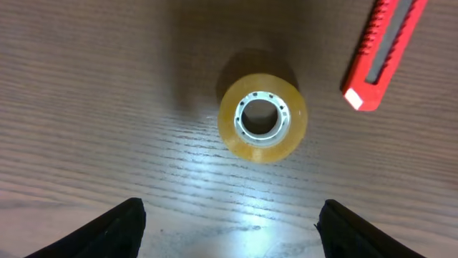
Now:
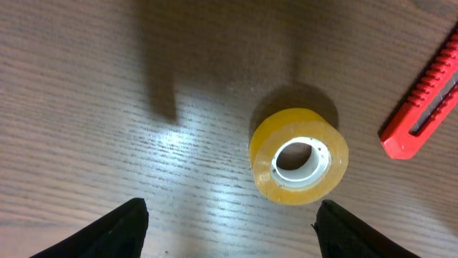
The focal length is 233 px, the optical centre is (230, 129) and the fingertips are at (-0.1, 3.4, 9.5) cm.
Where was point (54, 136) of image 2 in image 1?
[59, 121]
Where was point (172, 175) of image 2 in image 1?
[157, 149]
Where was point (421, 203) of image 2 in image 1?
[410, 162]
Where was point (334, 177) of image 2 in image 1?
[298, 130]
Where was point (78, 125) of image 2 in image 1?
[76, 109]
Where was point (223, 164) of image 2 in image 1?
[200, 134]
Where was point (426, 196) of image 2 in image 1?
[413, 154]
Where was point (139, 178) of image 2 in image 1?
[129, 154]
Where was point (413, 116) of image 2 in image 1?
[365, 64]
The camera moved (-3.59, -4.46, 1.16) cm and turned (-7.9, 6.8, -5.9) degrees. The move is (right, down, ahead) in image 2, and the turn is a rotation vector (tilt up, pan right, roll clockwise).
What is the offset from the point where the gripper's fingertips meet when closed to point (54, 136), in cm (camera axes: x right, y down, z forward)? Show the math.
Same point in image 1: (59, 121)
Lens distortion: small
Without the rotation = (59, 121) rotated by (7.9, -6.8, 5.9) degrees = (12, 64)
Disparity in y = 64 - 136 = -72 px
Pixels from centre = 64 - 129 = -65 px
Depth = (focal length * move down - pixels from centre * move ahead) / disparity = (233 * (-4.46) - (-65) * 1.16) / (-72) = (-1039.18 - (-75.4)) / (-72) = -963.78 / (-72) = 13.4 cm
Right of the camera = (x - centre x) * depth / focal length = (54 - 230) * 13.4 / 233 = -10.1 cm
Down from the camera = (y - centre y) * depth / focal length = (136 - 129) * 13.4 / 233 = 0.4 cm
Offset = (right, down, depth) - fingertips = (-10.1, 0.4, 13.4) - (-0.1, 3.4, 9.5) = (-10.0, -3.0, 3.9) cm
Between the fingers? no
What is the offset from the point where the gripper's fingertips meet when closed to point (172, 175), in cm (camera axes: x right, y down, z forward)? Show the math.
Same point in image 1: (157, 149)
Lens distortion: small
Without the rotation = (157, 149) rotated by (7.9, -6.8, 5.9) degrees = (125, 108)
Disparity in y = 108 - 175 = -67 px
Pixels from centre = 108 - 129 = -21 px
Depth = (focal length * move down - pixels from centre * move ahead) / disparity = (233 * (-4.46) - (-21) * 1.16) / (-67) = (-1039.18 - (-24.36)) / (-67) = -1014.82 / (-67) = 15.1 cm
Right of the camera = (x - centre x) * depth / focal length = (172 - 230) * 15.1 / 233 = -3.8 cm
Down from the camera = (y - centre y) * depth / focal length = (175 - 129) * 15.1 / 233 = 3.0 cm
Offset = (right, down, depth) - fingertips = (-3.8, 3.0, 15.1) - (-0.1, 3.4, 9.5) = (-3.7, -0.4, 5.6) cm
Between the fingers? no
